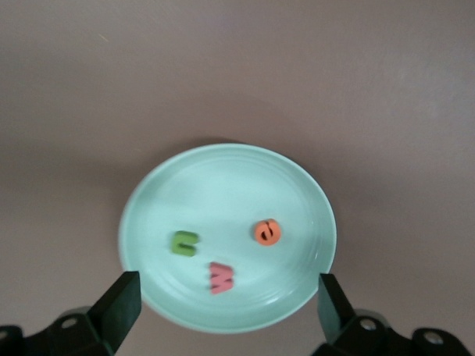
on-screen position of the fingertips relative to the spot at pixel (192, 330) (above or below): above
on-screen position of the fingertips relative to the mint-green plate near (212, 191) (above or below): below
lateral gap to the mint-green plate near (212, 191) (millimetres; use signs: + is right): -25
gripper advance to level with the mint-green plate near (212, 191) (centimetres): 12
